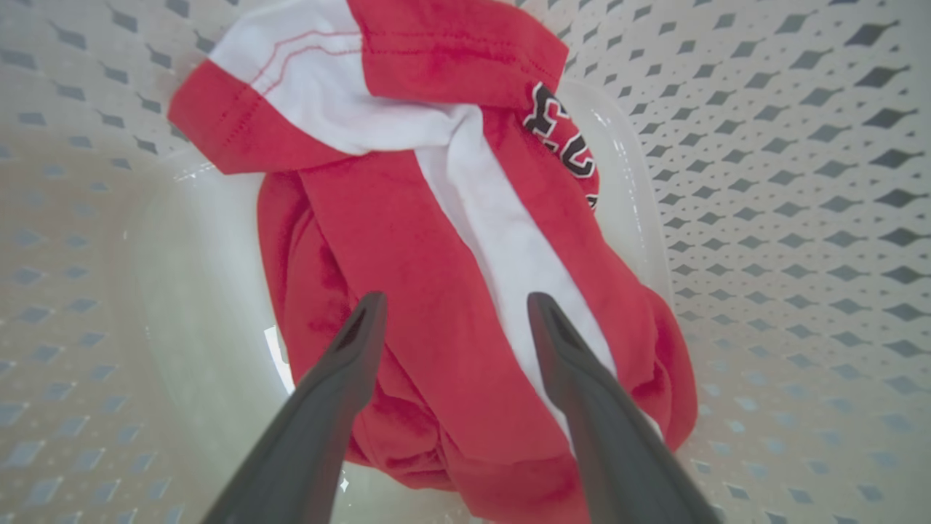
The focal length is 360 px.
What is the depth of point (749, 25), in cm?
11.0
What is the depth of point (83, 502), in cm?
9.4
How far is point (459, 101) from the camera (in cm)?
11.3
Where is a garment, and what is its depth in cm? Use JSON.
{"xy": [369, 99], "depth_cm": 10.9}
